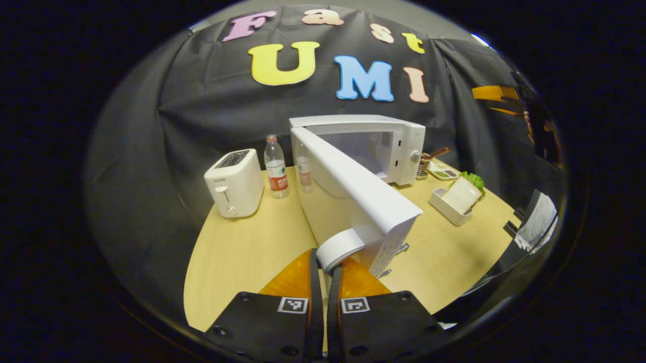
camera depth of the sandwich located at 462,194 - 15.0 in
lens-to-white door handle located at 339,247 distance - 4.6 in
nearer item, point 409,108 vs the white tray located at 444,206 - The white tray located at 444,206
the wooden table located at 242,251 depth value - 13.2 in
